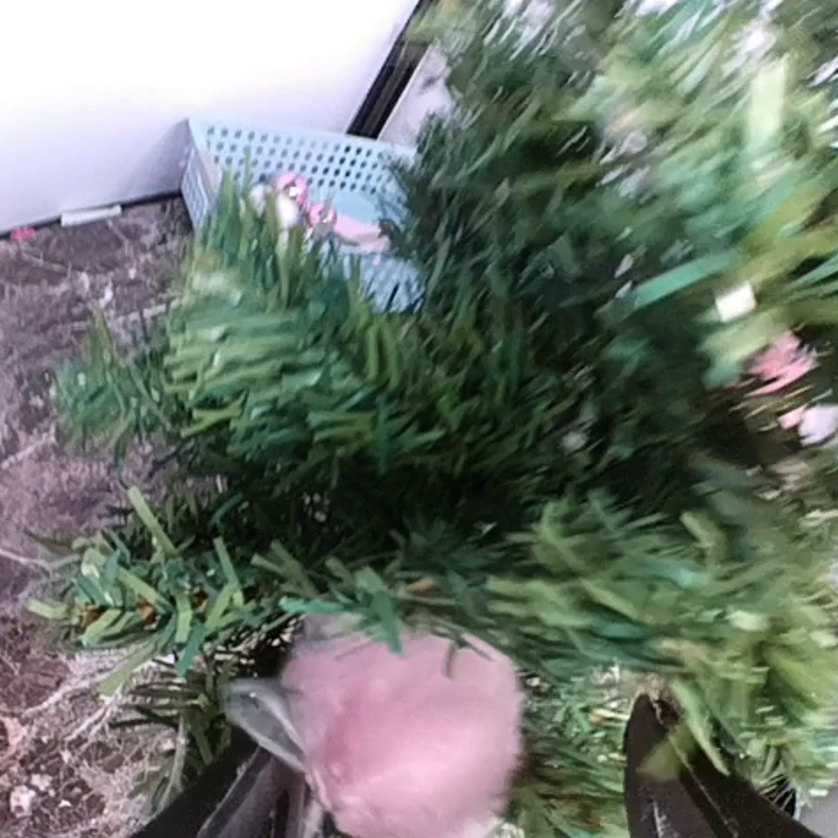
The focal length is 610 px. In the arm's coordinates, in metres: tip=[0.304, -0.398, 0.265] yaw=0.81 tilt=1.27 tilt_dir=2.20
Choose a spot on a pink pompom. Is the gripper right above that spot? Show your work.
Pink pompom: pixel (408, 736)
Going straight down, the gripper lands at: (465, 737)
Gap right in the image ≈ -0.006 m
Gap up in the image ≈ 0.002 m
Image right, in the arm's axes = (cos(yaw), sin(yaw)) = (cos(0.81), sin(0.81)) = (0.689, 0.724)
Image up, in the arm's axes = (-sin(yaw), cos(yaw)) = (-0.724, 0.689)
Move = gap right * image right + gap up * image up = -0.006 * (0.689, 0.724) + 0.002 * (-0.724, 0.689) = (-0.006, -0.003) m
Goal = tip + move = (0.304, -0.398) + (-0.006, -0.003) = (0.298, -0.401) m
Length of the move = sqrt((-0.006)^2 + (-0.003)^2) = 0.007 m
Lined up (within 0.02 m)? 0.007 < 0.02, so yes
